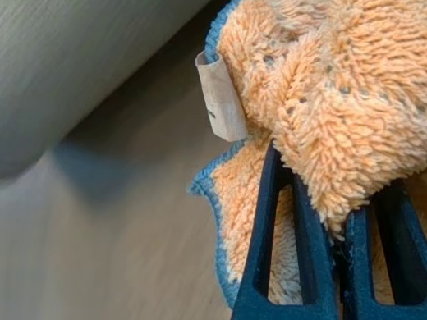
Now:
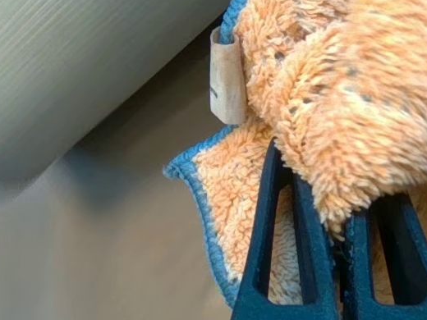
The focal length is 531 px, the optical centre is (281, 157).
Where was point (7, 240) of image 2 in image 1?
[3, 242]
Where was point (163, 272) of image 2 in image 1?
[168, 276]
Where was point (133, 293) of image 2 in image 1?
[134, 299]
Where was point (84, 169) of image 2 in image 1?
[82, 164]
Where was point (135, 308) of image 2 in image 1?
[137, 316]
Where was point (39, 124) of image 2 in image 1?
[24, 104]
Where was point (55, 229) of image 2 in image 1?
[51, 229]
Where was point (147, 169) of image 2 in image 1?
[150, 160]
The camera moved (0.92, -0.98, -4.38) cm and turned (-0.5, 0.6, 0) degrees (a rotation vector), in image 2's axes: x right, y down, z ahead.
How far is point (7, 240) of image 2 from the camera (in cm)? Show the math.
Match in image 1: (3, 242)
Lens distortion: small
Corrected for the turn = (3, 242) rotated by (0.5, -0.6, 0) degrees = (-4, 238)
Disparity in x = -4 − 7 = -11 px
Pixels from centre = -4 − 281 = -285 px
Depth = (focal length × move right − pixels from centre × move ahead) / disparity = (531 × 0.92 − (-285) × (-4.38)) / (-11) = (488.52 − 1248.3) / (-11) = -759.78 / (-11) = 69.1 cm
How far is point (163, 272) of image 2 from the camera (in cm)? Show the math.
Match in image 1: (168, 276)
Lens distortion: small
Corrected for the turn = (168, 276) rotated by (0.5, -0.6, 0) degrees = (162, 271)
Disparity in x = 162 − 163 = -1 px, too small to triangulate
Depth ≈ 39.6 cm
